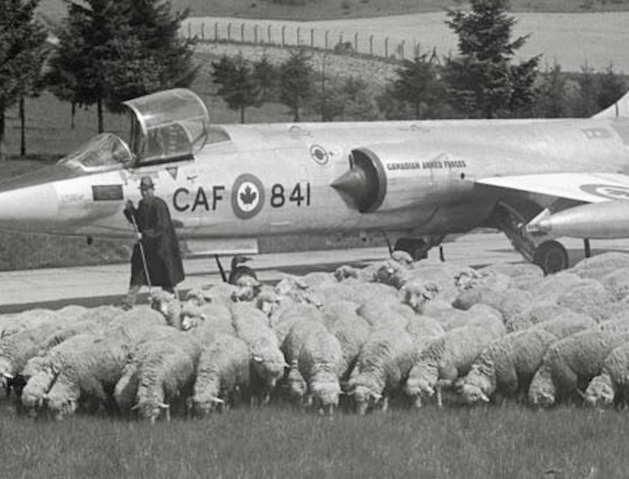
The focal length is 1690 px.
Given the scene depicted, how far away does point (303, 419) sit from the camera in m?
12.8

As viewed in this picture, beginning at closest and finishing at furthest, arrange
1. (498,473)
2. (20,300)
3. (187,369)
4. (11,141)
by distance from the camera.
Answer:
1. (498,473)
2. (187,369)
3. (20,300)
4. (11,141)

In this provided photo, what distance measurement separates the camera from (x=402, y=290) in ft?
55.2

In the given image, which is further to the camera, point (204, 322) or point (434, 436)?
point (204, 322)

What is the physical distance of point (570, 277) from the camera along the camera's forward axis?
59.5ft

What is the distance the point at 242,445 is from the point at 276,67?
6534 cm

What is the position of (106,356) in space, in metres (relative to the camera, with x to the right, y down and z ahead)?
(-1.64, 0.93, 13.43)

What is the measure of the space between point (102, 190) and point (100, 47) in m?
25.6

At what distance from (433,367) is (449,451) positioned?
2004 mm

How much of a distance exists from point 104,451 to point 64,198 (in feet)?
31.1

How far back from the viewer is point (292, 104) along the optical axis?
63.1 metres

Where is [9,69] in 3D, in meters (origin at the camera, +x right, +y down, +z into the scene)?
(-7.59, -4.24, 42.19)

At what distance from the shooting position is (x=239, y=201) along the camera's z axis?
74.1 ft

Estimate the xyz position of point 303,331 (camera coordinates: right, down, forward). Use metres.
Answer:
(-0.09, 0.76, 14.05)

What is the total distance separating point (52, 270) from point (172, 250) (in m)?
8.52

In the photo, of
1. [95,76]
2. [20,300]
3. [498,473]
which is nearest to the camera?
[498,473]

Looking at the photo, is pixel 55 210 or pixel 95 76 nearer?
pixel 55 210

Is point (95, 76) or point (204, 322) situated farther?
point (95, 76)

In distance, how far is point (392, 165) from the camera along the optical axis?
24160 millimetres

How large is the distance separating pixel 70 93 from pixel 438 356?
119 feet

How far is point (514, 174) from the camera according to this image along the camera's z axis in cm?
2572

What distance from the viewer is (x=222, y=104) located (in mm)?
72014

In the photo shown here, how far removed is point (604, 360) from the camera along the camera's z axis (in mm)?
13421
